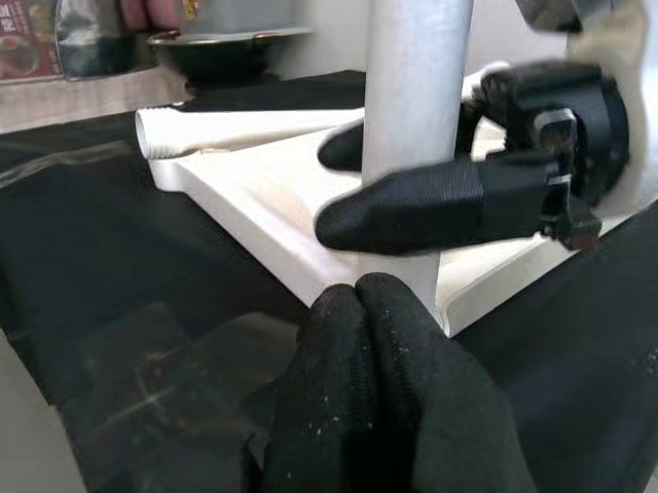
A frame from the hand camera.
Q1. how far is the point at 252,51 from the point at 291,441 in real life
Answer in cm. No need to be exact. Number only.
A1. 97

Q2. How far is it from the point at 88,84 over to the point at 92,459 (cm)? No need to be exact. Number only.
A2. 101

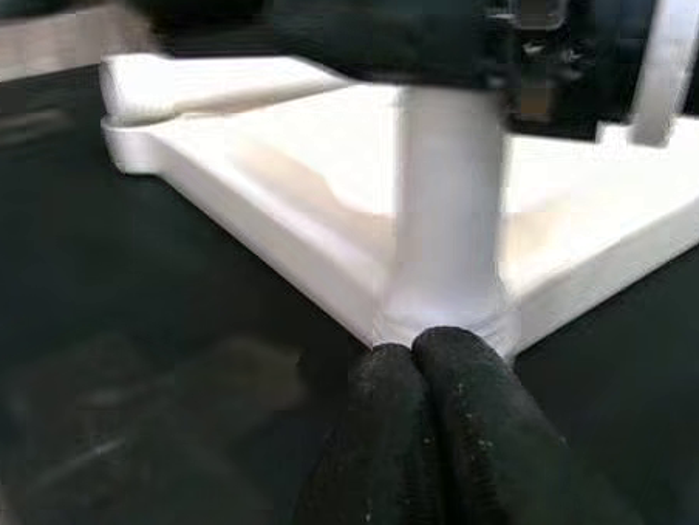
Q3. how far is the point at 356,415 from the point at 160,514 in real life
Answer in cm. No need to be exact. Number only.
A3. 14

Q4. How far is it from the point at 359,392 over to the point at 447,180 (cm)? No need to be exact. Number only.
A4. 10

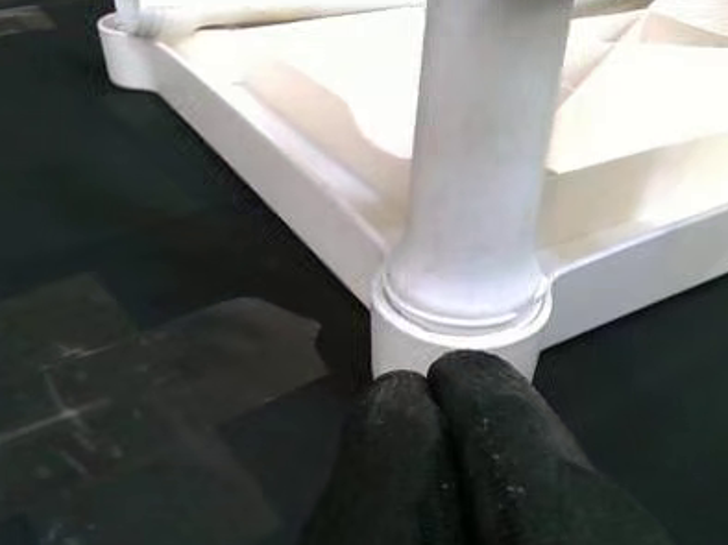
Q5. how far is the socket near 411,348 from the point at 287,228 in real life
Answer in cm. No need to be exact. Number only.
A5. 12

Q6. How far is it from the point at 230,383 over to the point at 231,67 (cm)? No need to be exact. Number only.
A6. 21

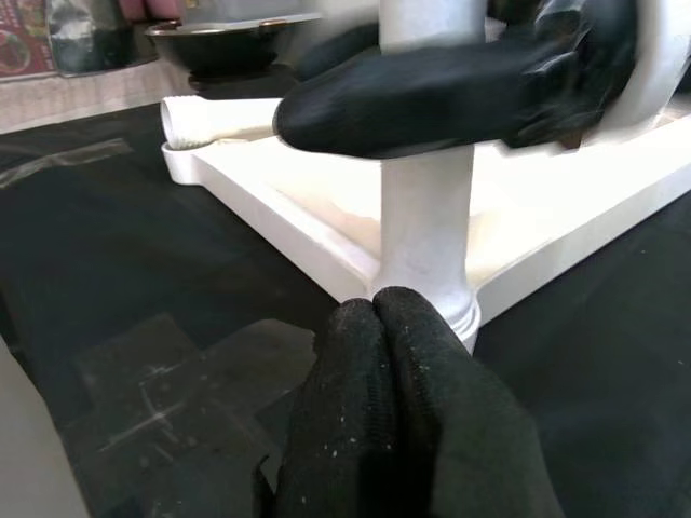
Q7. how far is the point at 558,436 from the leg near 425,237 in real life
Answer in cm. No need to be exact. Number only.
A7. 9

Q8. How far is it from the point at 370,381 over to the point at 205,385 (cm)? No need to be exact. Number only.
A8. 15

